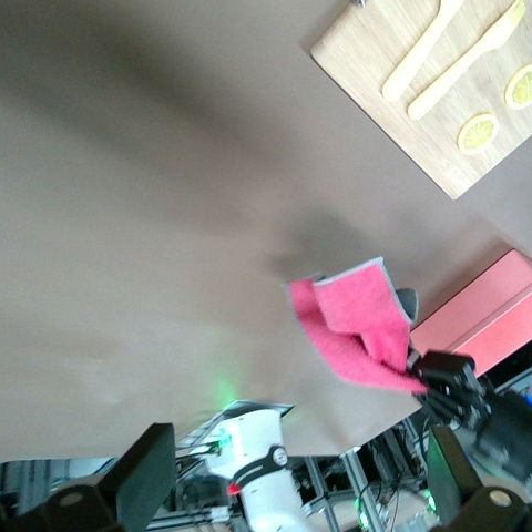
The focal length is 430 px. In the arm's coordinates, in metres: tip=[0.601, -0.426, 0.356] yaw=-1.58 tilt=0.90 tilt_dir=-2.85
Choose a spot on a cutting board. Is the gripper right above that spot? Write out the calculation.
Cutting board: pixel (360, 50)
Going straight down, the gripper lands at: (167, 28)
Offset right in the image ≈ 0.176 m
Offset up in the image ≈ -0.045 m
Image right, in the arm's axes = (cos(yaw), sin(yaw)) = (cos(-1.58), sin(-1.58)) = (-0.009, -1.000)
Image up, in the arm's axes = (-sin(yaw), cos(yaw)) = (1.000, -0.009)
Move = offset right × image right + offset up × image up = 0.176 × (-0.009, -1.000) + (-0.045) × (1.000, -0.009) = (-0.047, -0.176) m
New position = tip + move = (0.601, -0.426) + (-0.047, -0.176) = (0.554, -0.602) m
Distance to move = √((-0.047)² + (-0.176)²) = 0.182 m
Lined up (within 0.02 m)? 0.182 ≥ 0.02, so no
